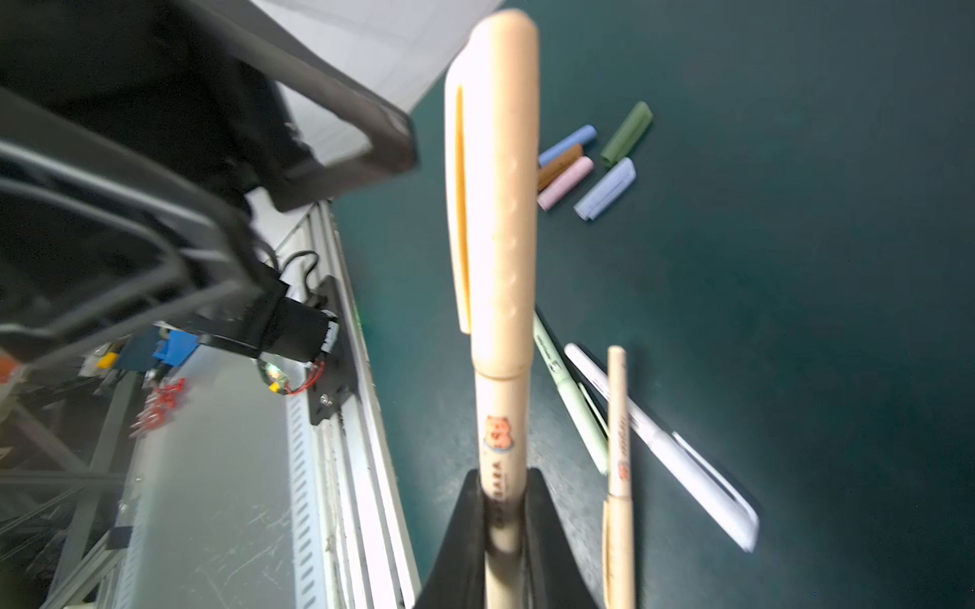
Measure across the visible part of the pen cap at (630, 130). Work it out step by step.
Real size ≈ 5.8 cm
Opposite edges: (606, 163), (648, 107)
Size in pixels = √((648 - 606)² + (163 - 107)²) = 70 px
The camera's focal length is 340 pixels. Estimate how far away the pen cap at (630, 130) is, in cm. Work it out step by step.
Distance = focal length · real size / size in pixels = 340 · 5.8 / 70 = 28.2 cm
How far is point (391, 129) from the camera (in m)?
0.097
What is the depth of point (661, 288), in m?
0.241
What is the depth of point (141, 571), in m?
0.472
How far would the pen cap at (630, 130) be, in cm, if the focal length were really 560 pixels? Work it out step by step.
Distance = focal length · real size / size in pixels = 560 · 5.8 / 70 = 46.4 cm
